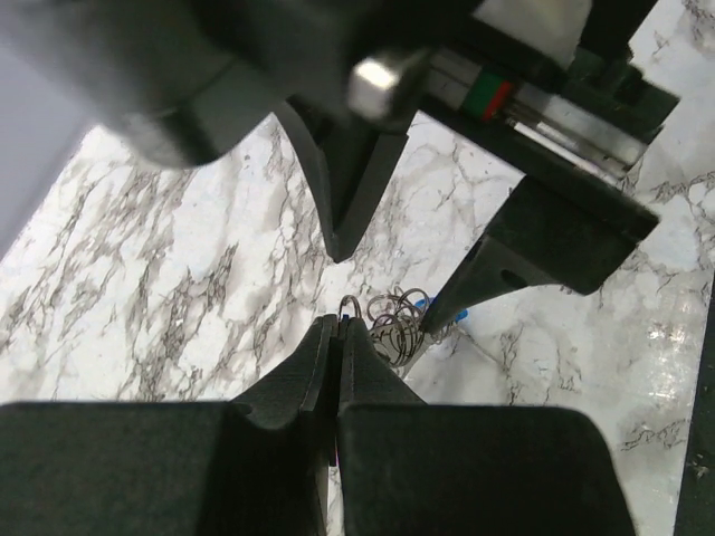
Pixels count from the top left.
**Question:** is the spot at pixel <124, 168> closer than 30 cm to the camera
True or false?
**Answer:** False

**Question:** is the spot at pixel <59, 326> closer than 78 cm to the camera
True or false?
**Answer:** True

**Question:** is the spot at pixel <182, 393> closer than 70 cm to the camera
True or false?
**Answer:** True

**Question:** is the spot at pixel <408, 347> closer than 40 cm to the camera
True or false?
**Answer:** True

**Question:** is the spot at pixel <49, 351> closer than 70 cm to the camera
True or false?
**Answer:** True

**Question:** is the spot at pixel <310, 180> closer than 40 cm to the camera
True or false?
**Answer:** True

